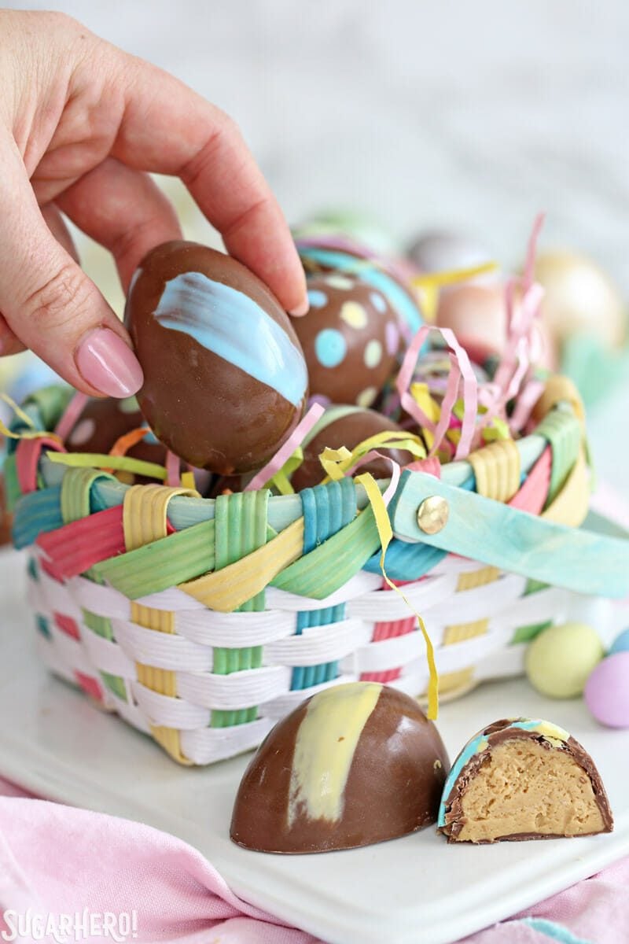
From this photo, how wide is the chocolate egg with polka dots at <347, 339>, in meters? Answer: 0.04 m
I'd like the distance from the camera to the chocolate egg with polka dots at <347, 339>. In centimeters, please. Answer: 56 cm
